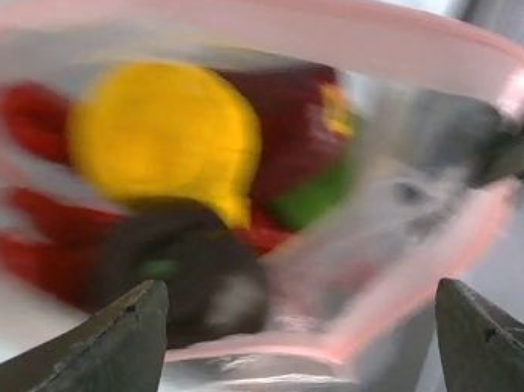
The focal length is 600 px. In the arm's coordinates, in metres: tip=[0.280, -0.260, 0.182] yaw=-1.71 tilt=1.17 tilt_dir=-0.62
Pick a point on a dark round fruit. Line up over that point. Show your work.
Dark round fruit: pixel (180, 279)
Spot straight below the gripper: (179, 291)
Error right in the image ~ 0.004 m
Error up in the image ~ 0.004 m
Image right, in the arm's axes = (cos(yaw), sin(yaw)) = (cos(-1.71), sin(-1.71)) = (-0.139, -0.990)
Image up, in the arm's axes = (-sin(yaw), cos(yaw)) = (0.990, -0.139)
Move = error right * image right + error up * image up = 0.004 * (-0.139, -0.990) + 0.004 * (0.990, -0.139) = (0.003, -0.005) m
New position = tip + move = (0.280, -0.260) + (0.003, -0.005) = (0.283, -0.265) m
Length of the move = sqrt(0.003**2 + (-0.005)**2) = 0.006 m
Lined up to begin with (within 0.02 m)? 0.006 < 0.02, so yes
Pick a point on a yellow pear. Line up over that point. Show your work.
Yellow pear: pixel (166, 134)
Spot straight below the gripper: (179, 291)
Error right in the image ~ 0.014 m (as if seen from straight overhead; perspective puts the point's pixel left of the landing spot)
Error up in the image ~ 0.056 m
Image right, in the arm's axes = (cos(yaw), sin(yaw)) = (cos(-1.71), sin(-1.71)) = (-0.139, -0.990)
Image up, in the arm's axes = (-sin(yaw), cos(yaw)) = (0.990, -0.139)
Move = error right * image right + error up * image up = 0.014 * (-0.139, -0.990) + 0.056 * (0.990, -0.139) = (0.053, -0.022) m
New position = tip + move = (0.280, -0.260) + (0.053, -0.022) = (0.333, -0.282) m
Length of the move = sqrt(0.053**2 + (-0.022)**2) = 0.057 m
Lined up to begin with (within 0.02 m)? 0.057 >= 0.02, so no
